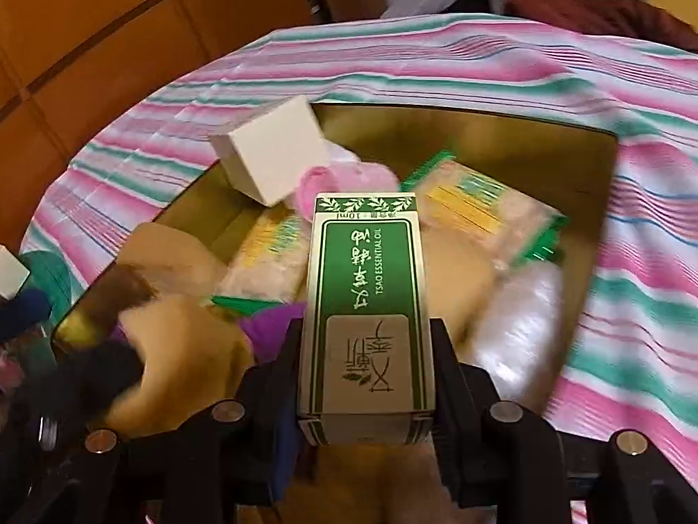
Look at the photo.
If the robot picked up the beige box seen at <268, 146>, which way would it have to carry it in the image to reach the green essential-oil box seen at <368, 388>, down or up?
1) down
2) up
-> 1
Does the green essential-oil box seen at <368, 388> have a width larger than 1.3 centimetres?
1) No
2) Yes
-> 2
Looking at the green essential-oil box seen at <368, 388>, would the beige box seen at <268, 146> have to come closer to the camera or go farther from it to end up there?
1) farther
2) closer
-> 2
